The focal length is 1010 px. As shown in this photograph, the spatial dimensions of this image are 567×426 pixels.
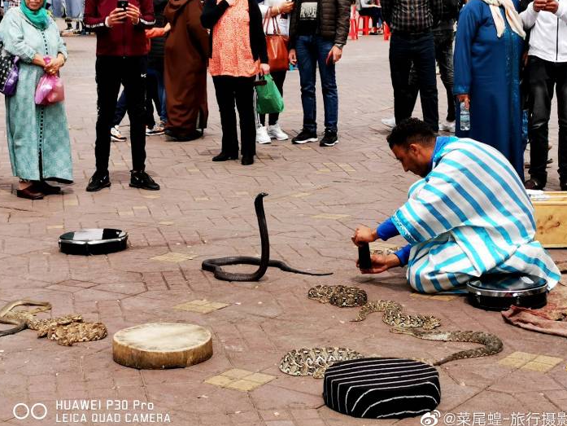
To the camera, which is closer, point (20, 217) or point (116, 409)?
point (116, 409)

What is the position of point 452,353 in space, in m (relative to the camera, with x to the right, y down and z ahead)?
(0.81, 0.67, 4.84)

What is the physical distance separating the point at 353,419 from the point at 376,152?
6.96 m

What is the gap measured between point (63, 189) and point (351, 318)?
4478mm

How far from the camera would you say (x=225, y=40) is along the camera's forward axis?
10079mm

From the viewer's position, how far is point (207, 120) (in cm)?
1312

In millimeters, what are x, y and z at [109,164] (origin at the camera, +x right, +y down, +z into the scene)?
(-1784, -492, 10384)

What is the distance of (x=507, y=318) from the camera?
5347 mm

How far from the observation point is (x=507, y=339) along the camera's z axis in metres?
5.10

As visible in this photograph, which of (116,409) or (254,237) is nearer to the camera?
(116,409)

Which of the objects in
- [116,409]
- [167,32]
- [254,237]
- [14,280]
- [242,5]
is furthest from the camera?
[167,32]

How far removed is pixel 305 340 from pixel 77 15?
21.5 m

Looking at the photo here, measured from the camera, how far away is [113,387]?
444 cm

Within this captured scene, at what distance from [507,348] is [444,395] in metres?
0.78

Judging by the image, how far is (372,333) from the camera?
5207 millimetres

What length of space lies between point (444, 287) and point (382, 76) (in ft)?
42.0

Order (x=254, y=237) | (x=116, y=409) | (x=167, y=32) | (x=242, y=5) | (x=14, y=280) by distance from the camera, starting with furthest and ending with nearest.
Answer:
(x=167, y=32), (x=242, y=5), (x=254, y=237), (x=14, y=280), (x=116, y=409)

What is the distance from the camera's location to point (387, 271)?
6507 mm

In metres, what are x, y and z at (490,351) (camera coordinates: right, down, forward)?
(0.99, 0.66, 4.84)

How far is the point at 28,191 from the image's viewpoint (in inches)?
345

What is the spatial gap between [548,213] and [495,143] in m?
1.57

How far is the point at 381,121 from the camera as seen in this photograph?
12953 mm

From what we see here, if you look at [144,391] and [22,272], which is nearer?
[144,391]
